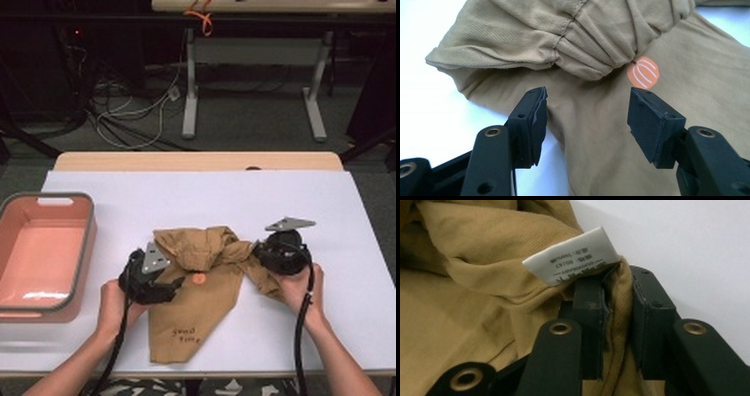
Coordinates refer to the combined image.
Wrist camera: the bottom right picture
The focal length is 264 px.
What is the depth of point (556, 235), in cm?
9.8
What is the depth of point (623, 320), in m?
0.090
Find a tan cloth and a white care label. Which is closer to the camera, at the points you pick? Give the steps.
Tan cloth: at (456, 327), depth ~ 11.8 cm
White care label: at (572, 262), depth ~ 8.9 cm
Depths: 8.9 < 11.8
Answer: white care label
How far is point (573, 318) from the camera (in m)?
0.076
